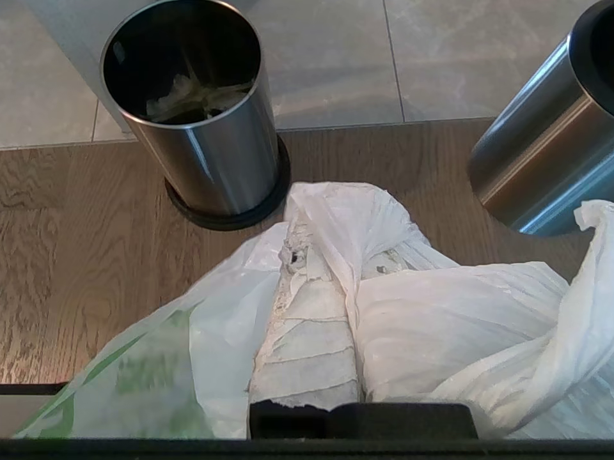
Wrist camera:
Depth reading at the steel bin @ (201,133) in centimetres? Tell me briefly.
47.1 cm from the camera.
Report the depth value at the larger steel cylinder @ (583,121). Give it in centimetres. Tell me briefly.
Close to 52.3 cm.
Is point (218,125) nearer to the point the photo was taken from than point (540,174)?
Yes
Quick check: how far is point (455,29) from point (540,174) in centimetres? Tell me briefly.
Close to 44.0 cm.
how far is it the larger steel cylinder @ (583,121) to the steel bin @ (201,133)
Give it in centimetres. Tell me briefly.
I get 47.6 cm.
